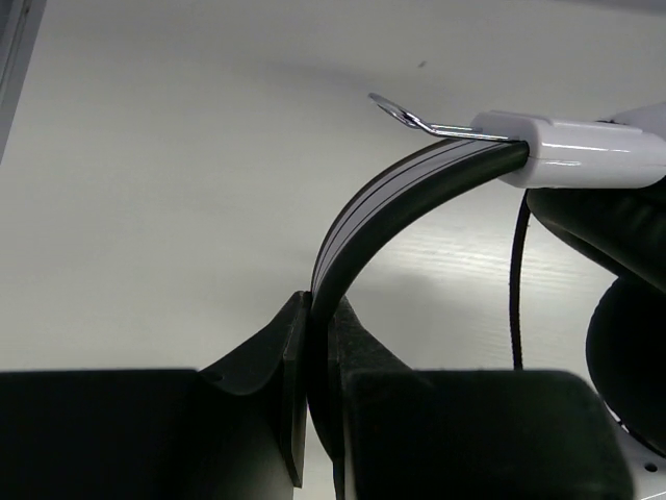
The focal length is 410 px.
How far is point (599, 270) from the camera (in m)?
0.359
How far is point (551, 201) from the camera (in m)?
0.130
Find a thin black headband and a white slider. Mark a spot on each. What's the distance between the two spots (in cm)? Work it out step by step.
Thin black headband: at (395, 192), depth ≈ 10.9 cm
White slider: at (583, 151), depth ≈ 9.7 cm
Difference in the image plane ≈ 4.4 cm
Depth difference = 10.9 - 9.7 = 1.2 cm
Straight-line distance = sqrt(difference in the image plane^2 + depth difference^2) = sqrt(4.4^2 + 1.2^2) = 4.6 cm
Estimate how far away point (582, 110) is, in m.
0.378
